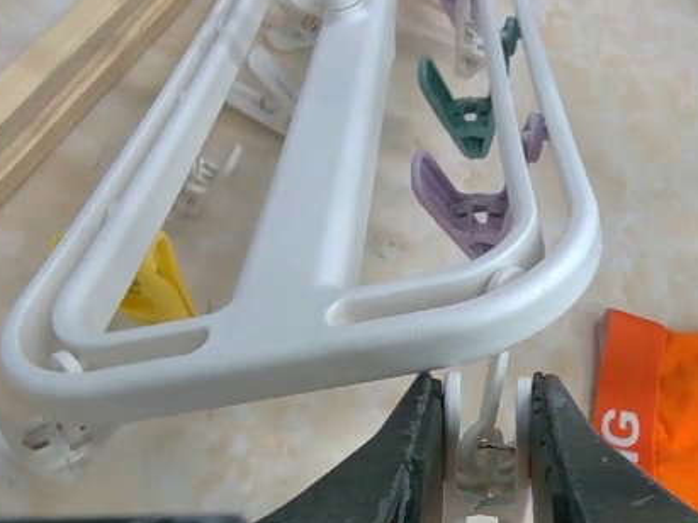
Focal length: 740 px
(1) If you measured from the camera, would pixel [168, 462] or pixel [522, 476] be closer? Tell me briefly.
Solution: Looking at pixel [168, 462] and pixel [522, 476], what sits nearer the lens is pixel [522, 476].
(2) What's the depth to pixel [315, 450]? Tell me briefly.
Solution: Pixel [315, 450] lies at roughly 11.4 inches from the camera.
(3) How far back from pixel [94, 355] is pixel [0, 107] along the optical axis? Tell me briefly.
Solution: The front-to-back separation from pixel [94, 355] back to pixel [0, 107] is 4.8 inches.
(4) Which has the lower depth value, pixel [102, 131] or pixel [155, 352]? Tell me briefly.
Solution: Of pixel [102, 131] and pixel [155, 352], the camera is closer to pixel [155, 352].
(5) I'm wondering how far pixel [155, 352] is from pixel [94, 355]. Tell me briefly.
Solution: The vector from pixel [94, 355] to pixel [155, 352] has a length of 0.5 inches.
(6) Can you estimate how far pixel [102, 131] is from pixel [0, 107]? Tell me briefly.
Solution: The distance separating pixel [0, 107] and pixel [102, 131] is roughly 2.3 inches.
(7) From pixel [168, 462], how far is pixel [315, 450]? Tell me briefly.
Solution: From pixel [168, 462] to pixel [315, 450] it is 2.1 inches.
